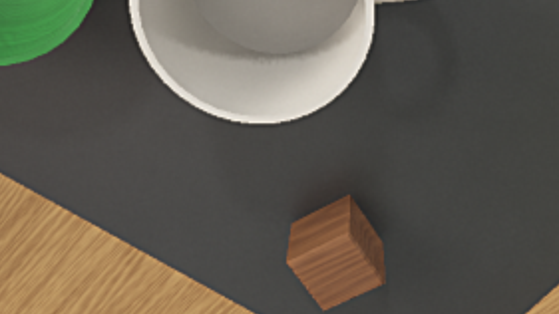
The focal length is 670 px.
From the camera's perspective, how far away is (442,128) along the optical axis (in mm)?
344

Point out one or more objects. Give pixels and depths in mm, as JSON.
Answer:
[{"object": "block", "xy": [337, 253], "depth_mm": 343}]

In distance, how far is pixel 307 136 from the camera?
0.355 metres

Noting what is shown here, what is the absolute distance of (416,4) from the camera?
0.314 m

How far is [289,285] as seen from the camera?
0.404m

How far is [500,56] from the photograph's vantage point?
32.2 centimetres

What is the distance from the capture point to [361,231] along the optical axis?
0.355 meters

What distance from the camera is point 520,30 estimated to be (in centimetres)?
31.5

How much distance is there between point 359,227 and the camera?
1.164ft
